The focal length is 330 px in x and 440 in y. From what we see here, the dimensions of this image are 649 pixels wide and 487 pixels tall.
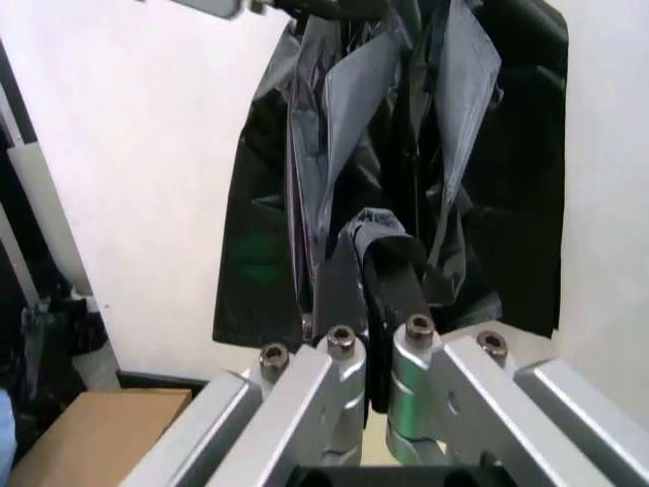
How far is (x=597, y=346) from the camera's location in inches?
17.08

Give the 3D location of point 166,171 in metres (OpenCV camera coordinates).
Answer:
(-0.276, -0.100, 0.593)

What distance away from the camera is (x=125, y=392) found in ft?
2.429

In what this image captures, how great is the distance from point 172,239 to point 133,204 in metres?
0.097

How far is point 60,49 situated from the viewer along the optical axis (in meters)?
0.590

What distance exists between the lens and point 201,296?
25.93 inches

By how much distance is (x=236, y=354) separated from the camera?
26.41 inches

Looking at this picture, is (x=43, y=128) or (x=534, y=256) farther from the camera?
(x=43, y=128)

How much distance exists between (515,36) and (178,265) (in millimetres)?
606

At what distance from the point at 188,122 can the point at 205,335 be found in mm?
327

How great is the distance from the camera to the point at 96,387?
0.883m

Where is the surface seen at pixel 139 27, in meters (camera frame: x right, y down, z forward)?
(-0.288, -0.261, 0.522)

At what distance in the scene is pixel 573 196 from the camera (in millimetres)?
392

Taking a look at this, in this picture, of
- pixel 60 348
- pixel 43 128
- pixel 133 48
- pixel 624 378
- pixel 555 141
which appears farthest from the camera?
pixel 60 348

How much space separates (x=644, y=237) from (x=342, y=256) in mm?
450

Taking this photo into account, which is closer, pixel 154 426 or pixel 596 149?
pixel 596 149

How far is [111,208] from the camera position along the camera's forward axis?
670mm

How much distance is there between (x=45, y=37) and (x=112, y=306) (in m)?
0.429

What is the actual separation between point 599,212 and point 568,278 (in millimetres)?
71

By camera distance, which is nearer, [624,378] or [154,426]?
[624,378]

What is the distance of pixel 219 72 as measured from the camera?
49.9 cm

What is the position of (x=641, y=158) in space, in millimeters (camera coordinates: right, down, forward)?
(356, -72, 360)

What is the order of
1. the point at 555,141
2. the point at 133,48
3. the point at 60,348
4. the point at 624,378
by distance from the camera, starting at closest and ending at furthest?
1. the point at 555,141
2. the point at 624,378
3. the point at 133,48
4. the point at 60,348
